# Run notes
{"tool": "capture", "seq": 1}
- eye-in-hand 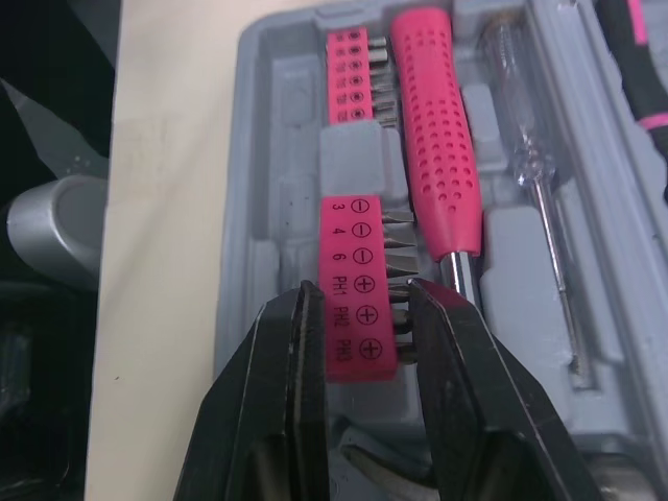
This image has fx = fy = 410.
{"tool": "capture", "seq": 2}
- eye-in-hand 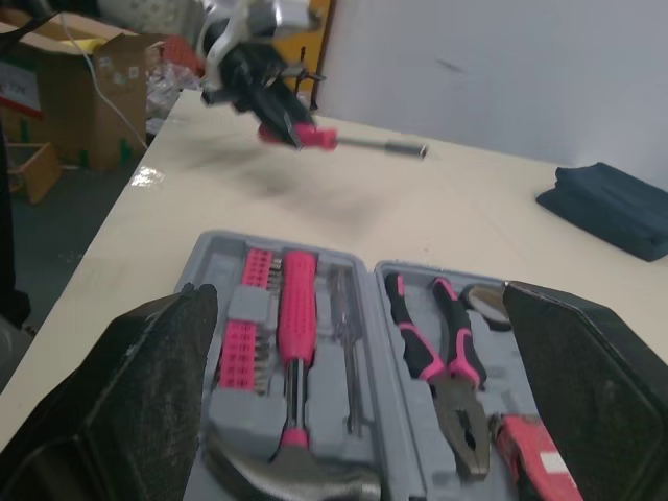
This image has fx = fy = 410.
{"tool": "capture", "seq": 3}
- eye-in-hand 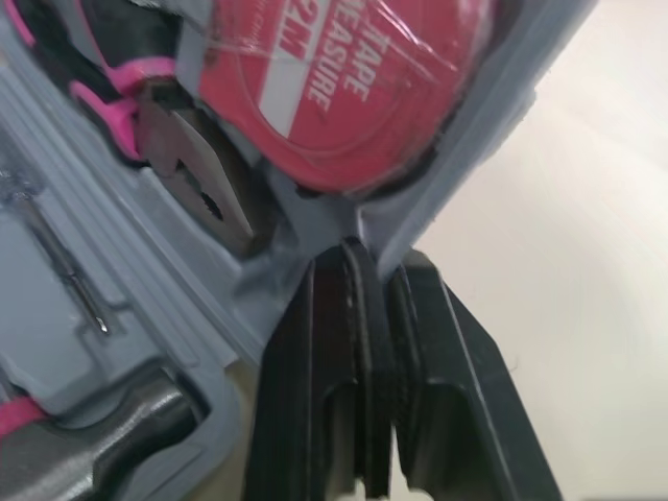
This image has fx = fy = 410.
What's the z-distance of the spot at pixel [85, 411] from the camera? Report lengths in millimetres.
Around 105 millimetres.
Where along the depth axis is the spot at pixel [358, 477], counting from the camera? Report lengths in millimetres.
Around 62 millimetres.
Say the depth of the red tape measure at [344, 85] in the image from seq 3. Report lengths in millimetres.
Around 66 millimetres.
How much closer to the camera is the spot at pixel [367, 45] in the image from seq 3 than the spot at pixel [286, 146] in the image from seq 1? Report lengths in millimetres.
96 millimetres.
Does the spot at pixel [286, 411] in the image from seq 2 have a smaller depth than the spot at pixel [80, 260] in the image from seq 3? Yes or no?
No.
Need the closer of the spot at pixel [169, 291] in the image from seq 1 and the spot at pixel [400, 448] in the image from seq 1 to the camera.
The spot at pixel [400, 448] in the image from seq 1.
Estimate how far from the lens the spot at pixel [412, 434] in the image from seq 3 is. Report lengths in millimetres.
Around 61 millimetres.
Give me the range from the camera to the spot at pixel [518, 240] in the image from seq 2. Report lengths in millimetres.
Around 469 millimetres.
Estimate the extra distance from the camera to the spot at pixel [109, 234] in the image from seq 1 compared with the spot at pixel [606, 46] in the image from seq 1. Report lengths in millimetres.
Around 24 millimetres.
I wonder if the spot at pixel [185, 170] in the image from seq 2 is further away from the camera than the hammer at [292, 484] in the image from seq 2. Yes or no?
Yes.
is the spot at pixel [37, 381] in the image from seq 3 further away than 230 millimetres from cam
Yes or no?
No.
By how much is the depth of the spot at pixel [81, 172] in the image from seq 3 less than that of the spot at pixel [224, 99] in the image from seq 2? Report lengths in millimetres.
256 millimetres.
